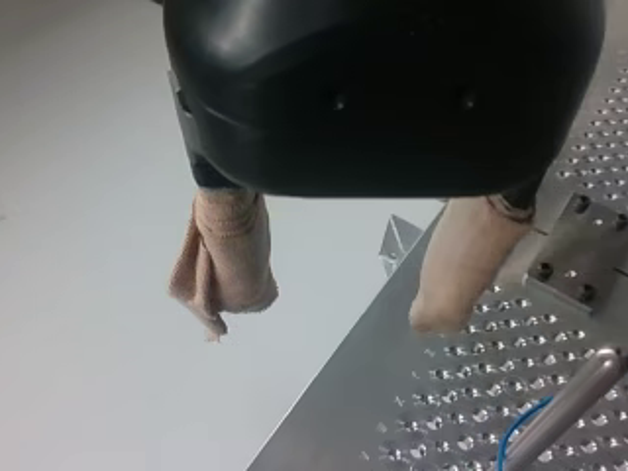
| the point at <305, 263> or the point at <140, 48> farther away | The point at <140, 48>. |
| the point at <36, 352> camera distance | 0.990 meters. |
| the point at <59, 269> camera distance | 1.112 meters. |
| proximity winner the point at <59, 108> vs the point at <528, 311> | The point at <528, 311>. |
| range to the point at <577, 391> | 0.217 meters. |
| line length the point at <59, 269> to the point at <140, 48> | 0.748 meters. |
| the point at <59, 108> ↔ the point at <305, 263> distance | 0.742 meters. |
